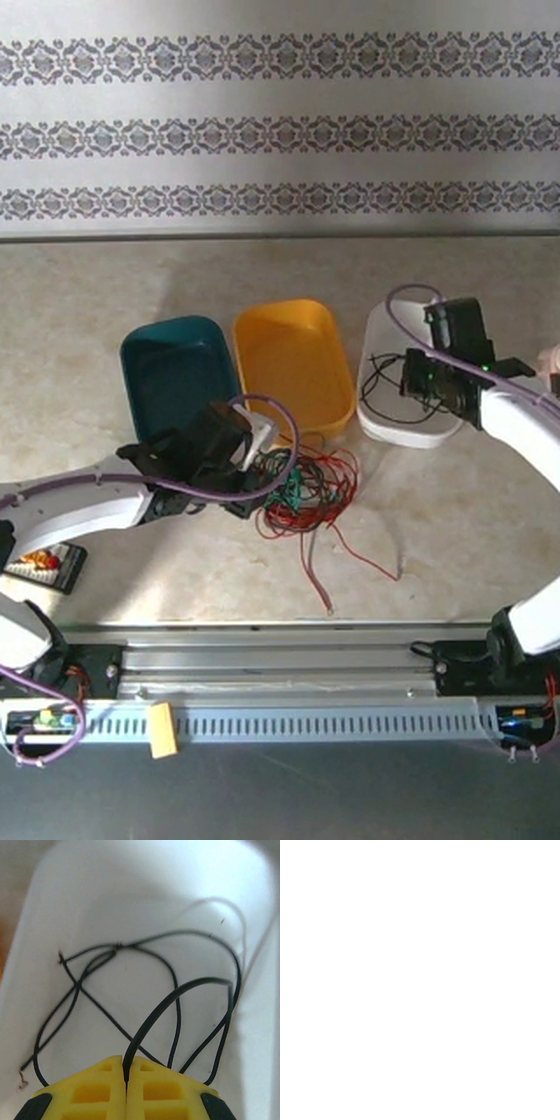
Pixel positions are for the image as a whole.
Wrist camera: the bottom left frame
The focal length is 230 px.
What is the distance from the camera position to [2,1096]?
0.468ft

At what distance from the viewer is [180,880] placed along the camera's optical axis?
195mm

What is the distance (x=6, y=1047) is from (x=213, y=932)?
183 millimetres

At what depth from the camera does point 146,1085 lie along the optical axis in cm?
7.0

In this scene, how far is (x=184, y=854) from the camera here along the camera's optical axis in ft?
0.576

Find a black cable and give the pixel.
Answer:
(186, 985)

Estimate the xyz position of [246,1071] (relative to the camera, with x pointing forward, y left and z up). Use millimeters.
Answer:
(174, -78, -68)

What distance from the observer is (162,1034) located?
0.186 m

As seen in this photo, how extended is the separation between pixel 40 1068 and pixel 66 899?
0.462 ft

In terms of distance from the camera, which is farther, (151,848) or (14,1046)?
(151,848)

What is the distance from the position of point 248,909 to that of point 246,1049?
0.335 feet

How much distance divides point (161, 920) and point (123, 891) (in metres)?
0.044

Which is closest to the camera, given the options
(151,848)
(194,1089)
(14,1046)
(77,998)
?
(194,1089)

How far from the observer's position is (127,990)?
196 millimetres

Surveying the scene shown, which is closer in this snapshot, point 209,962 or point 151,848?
point 151,848

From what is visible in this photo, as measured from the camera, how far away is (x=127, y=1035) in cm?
18.6

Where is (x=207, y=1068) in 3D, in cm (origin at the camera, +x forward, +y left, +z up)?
(17.8, -5.1, -6.8)

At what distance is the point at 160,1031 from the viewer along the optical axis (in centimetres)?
18.7

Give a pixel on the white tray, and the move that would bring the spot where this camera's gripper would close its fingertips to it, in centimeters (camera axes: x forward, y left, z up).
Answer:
[111, 887], offset (10.8, 1.8, 11.7)
